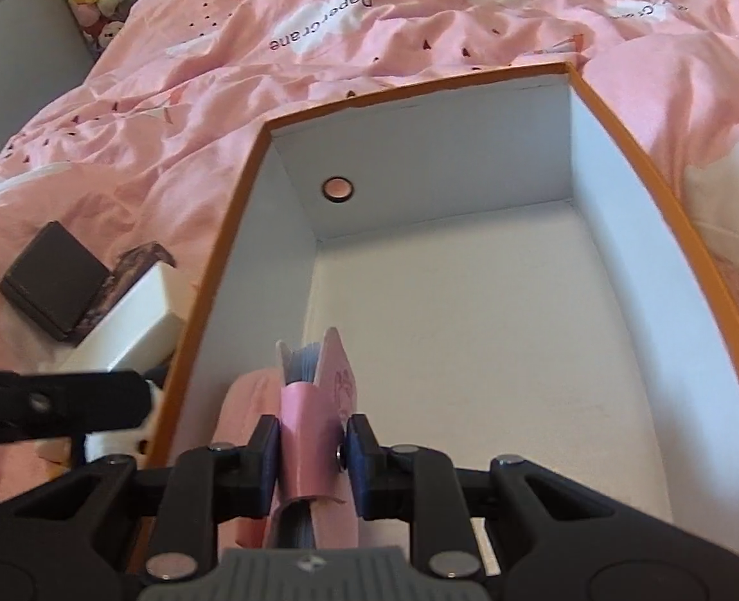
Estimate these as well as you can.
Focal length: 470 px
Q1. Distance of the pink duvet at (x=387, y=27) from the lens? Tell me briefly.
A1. Roughly 570 millimetres from the viewpoint.

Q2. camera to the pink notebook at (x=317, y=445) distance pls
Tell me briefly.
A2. The camera is 125 millimetres from the pink notebook at (x=317, y=445).

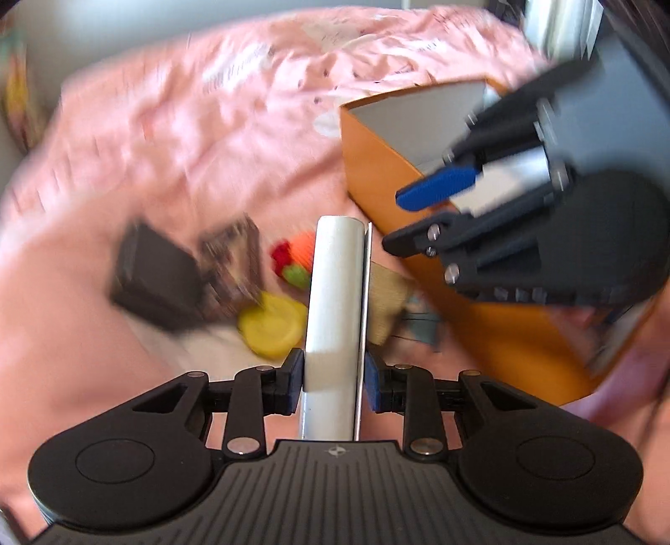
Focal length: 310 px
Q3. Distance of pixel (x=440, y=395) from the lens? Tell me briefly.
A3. Roughly 91 millimetres from the viewpoint.

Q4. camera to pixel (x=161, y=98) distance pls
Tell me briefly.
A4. The camera is 469 millimetres from pixel (x=161, y=98).

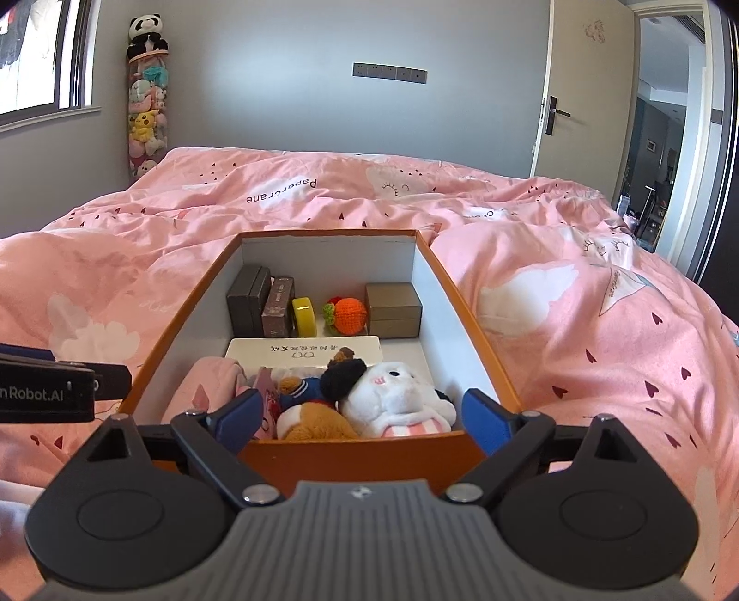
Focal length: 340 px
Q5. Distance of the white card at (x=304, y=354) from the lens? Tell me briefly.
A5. Roughly 336 millimetres from the viewpoint.

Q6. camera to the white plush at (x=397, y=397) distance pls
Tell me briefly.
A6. The camera is 227 millimetres from the white plush at (x=397, y=397).

